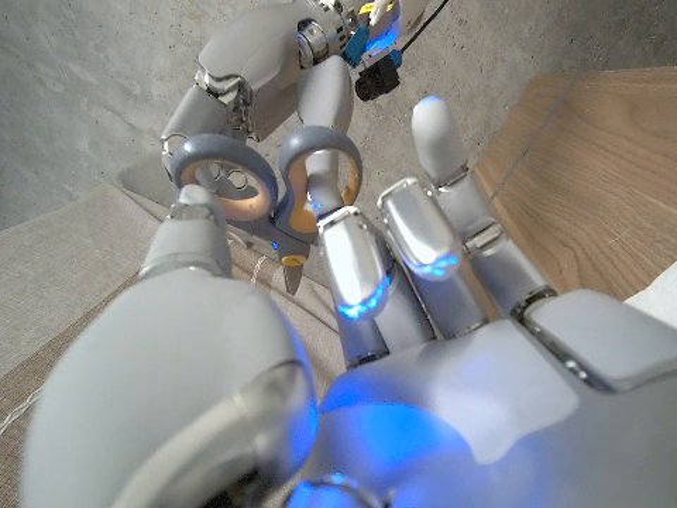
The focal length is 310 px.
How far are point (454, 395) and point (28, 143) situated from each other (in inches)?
53.13

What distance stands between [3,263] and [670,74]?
3.410 ft

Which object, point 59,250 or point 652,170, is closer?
point 652,170

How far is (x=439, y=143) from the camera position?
109mm

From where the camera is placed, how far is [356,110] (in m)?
0.77

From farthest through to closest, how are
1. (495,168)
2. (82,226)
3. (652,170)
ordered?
(82,226) > (495,168) > (652,170)

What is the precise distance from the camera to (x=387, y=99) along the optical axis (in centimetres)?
74.2

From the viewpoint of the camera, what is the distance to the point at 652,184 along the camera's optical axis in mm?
241

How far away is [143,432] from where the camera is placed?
0.131 ft

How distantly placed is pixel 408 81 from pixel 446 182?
699 millimetres

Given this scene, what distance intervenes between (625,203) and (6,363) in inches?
33.00

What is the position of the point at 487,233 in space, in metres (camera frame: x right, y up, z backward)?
(0.056, 0.007, -0.112)

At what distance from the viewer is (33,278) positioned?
669 millimetres

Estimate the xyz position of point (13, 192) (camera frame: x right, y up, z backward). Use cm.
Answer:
(-98.9, 17.2, -110.8)

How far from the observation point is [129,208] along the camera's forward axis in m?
0.93

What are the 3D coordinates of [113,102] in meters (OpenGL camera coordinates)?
(-0.579, 0.364, -0.912)

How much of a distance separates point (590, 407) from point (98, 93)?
1160 mm

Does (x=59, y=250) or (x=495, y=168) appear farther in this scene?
(x=59, y=250)

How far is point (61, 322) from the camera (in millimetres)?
623

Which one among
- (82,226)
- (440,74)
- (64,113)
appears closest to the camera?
(440,74)

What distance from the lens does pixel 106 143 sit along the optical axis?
3.168ft

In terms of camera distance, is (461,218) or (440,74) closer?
(461,218)

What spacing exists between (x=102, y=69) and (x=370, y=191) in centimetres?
73.0
